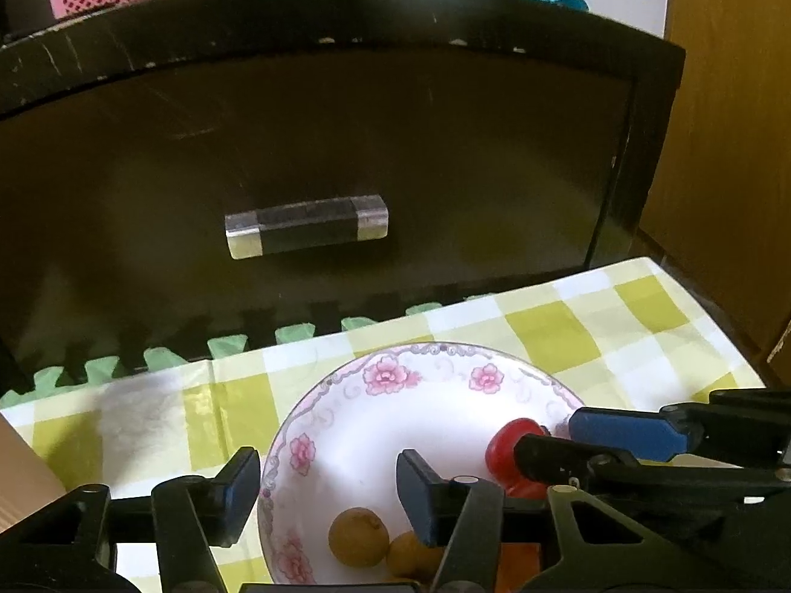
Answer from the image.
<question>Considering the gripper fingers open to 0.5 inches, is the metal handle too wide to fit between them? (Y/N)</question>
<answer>Y</answer>
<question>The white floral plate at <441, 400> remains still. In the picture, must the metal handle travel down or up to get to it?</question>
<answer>Down</answer>
